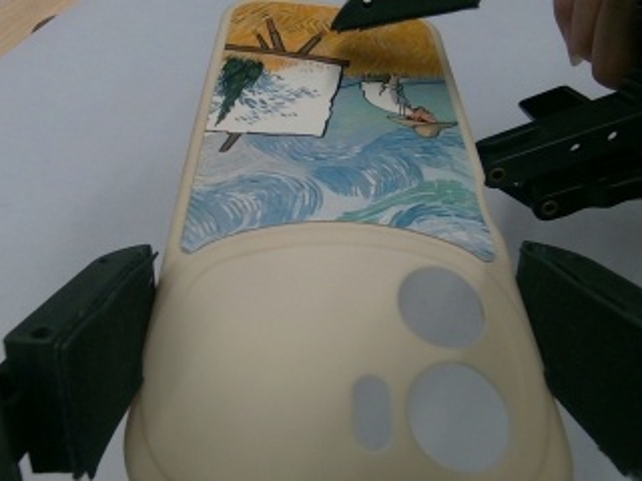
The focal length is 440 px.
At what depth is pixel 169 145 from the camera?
30.3 centimetres

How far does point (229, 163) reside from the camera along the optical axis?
4.11 inches

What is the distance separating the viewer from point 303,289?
0.291ft

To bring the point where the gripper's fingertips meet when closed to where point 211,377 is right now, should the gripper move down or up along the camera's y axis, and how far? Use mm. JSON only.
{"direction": "down", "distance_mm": 18}

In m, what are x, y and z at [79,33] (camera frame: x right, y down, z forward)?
(-0.206, -0.177, 0.354)

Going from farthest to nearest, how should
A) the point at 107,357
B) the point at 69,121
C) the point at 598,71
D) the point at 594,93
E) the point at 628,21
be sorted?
the point at 594,93, the point at 69,121, the point at 598,71, the point at 628,21, the point at 107,357

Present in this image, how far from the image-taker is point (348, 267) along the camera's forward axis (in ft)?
0.302

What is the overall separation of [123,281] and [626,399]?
3.26 inches

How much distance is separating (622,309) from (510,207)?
0.240 meters

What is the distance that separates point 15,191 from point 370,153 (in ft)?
0.900

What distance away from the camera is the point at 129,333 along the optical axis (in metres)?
0.077

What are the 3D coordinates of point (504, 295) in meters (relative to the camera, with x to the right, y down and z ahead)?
(0.038, 0.011, 0.093)

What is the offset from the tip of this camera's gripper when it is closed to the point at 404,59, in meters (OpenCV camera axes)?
(0.027, -0.069, 0.035)

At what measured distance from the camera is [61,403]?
0.191 ft

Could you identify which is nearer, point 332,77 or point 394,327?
point 394,327

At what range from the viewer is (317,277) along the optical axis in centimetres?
9.0

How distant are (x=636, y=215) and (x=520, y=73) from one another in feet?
0.449

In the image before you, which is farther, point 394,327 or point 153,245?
point 153,245

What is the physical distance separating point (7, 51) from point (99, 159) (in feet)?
0.619

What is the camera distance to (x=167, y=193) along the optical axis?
28.4cm

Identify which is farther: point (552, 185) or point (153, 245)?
point (153, 245)

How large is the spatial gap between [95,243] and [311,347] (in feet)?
0.751

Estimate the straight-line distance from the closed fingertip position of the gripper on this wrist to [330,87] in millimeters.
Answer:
57

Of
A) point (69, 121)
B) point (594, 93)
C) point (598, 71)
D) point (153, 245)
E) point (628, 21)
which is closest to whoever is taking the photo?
point (628, 21)

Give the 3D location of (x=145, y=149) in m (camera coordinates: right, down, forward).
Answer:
(-0.125, -0.065, 0.300)

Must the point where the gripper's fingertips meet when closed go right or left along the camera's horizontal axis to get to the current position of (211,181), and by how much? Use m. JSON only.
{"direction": "left", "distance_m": 0.027}

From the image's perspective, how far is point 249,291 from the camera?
3.44 inches
